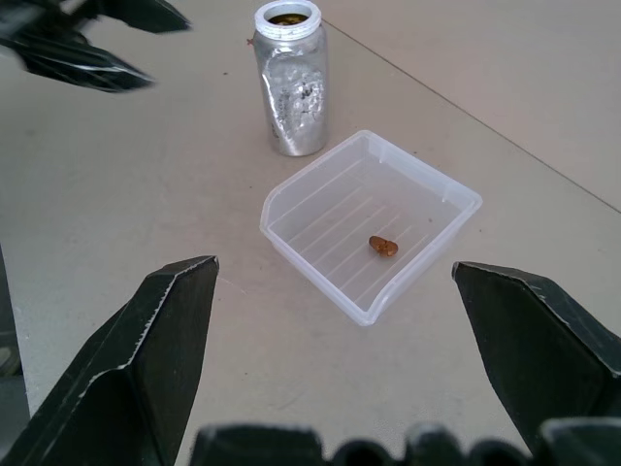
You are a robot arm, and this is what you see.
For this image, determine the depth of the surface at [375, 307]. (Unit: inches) about 8.9 inches
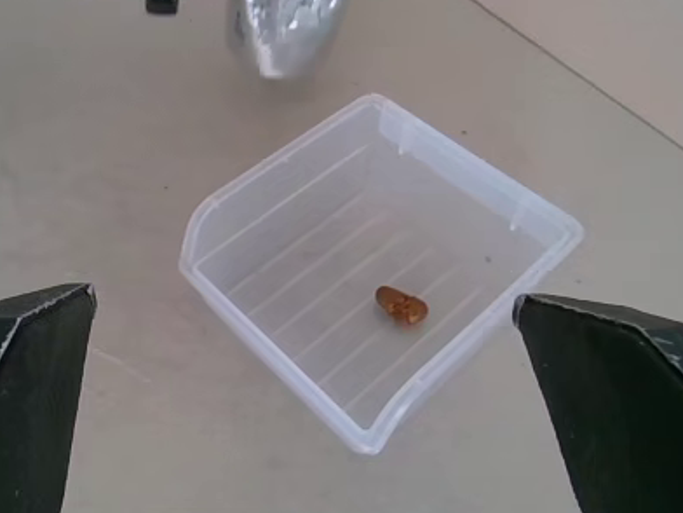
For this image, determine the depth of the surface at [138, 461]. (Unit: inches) about 9.5 inches
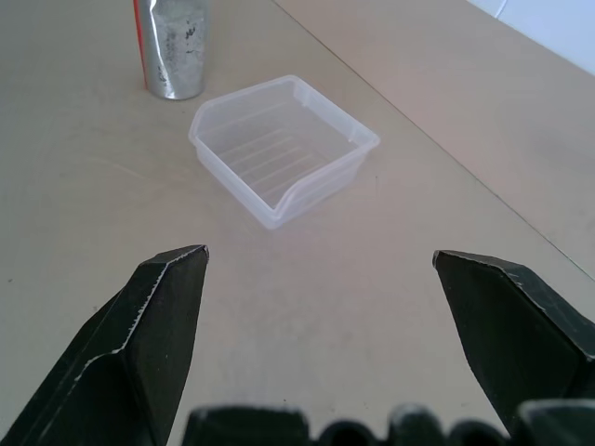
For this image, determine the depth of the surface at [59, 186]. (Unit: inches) about 10.2 inches
